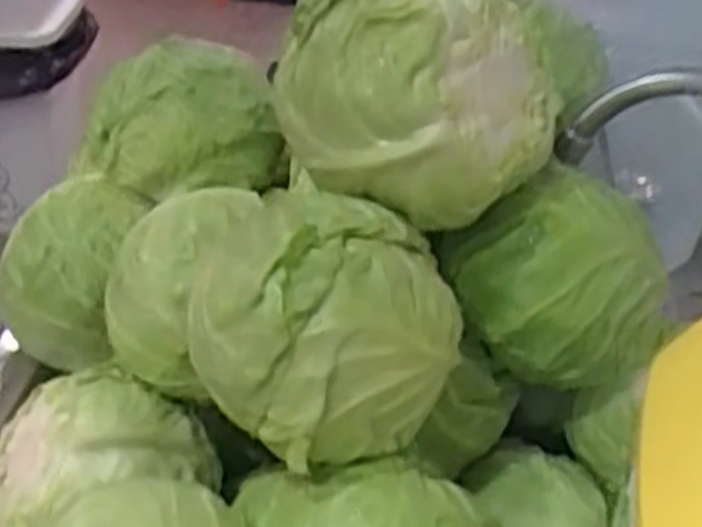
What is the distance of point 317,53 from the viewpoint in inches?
21.94

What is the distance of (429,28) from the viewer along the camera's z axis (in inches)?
19.92

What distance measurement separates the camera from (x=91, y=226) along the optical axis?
69.8cm

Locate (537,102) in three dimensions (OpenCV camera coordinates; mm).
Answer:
(100, -86, 540)

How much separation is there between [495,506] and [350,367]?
192 millimetres

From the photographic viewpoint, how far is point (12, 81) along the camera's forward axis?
211.6 centimetres

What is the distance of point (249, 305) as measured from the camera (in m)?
0.490

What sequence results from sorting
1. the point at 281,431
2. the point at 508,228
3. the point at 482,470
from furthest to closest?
the point at 482,470 > the point at 508,228 > the point at 281,431

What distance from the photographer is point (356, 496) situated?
0.512 meters

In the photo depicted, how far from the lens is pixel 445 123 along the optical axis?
1.674ft

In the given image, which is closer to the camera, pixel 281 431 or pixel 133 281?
pixel 281 431

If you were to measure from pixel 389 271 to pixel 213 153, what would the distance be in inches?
10.34

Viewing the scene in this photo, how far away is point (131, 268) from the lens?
0.626 m

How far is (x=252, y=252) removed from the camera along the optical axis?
1.667 ft

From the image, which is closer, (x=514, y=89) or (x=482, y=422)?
(x=514, y=89)

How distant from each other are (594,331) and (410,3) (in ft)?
0.672

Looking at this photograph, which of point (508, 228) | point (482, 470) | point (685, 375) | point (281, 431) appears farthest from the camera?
point (482, 470)

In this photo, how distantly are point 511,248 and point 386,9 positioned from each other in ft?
0.498

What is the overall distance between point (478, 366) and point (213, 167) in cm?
24.1

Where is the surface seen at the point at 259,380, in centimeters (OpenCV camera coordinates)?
(-4.4, 5.6, 49.7)

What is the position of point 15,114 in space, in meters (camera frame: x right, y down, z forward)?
(-0.700, -0.312, 2.171)

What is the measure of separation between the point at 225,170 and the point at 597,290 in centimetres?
29.8

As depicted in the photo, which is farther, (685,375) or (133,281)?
(133,281)
